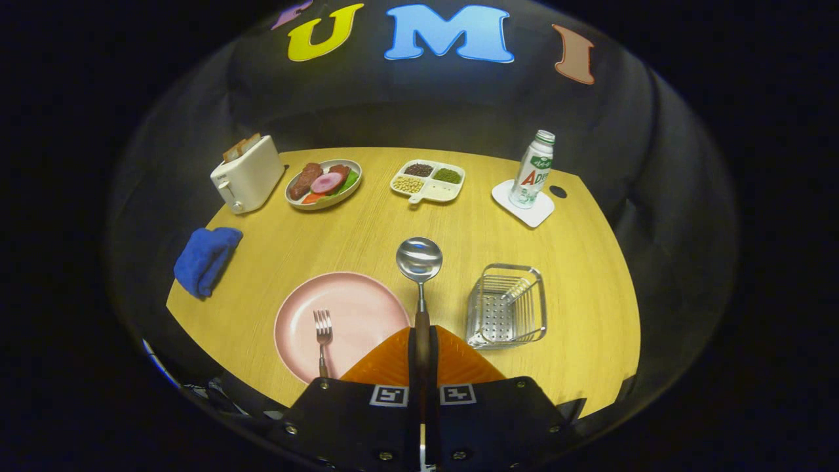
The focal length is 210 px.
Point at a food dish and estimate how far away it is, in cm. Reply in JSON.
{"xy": [324, 183], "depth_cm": 47.5}
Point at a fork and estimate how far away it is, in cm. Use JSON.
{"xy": [322, 341], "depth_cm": 24.7}
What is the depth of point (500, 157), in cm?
63.2
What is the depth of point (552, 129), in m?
0.492
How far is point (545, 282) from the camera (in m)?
0.331
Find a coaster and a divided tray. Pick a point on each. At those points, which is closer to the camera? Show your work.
Coaster: pixel (541, 215), depth ~ 44.2 cm
Divided tray: pixel (428, 181), depth ~ 50.2 cm
Depths: 44.2 < 50.2
Closer: coaster
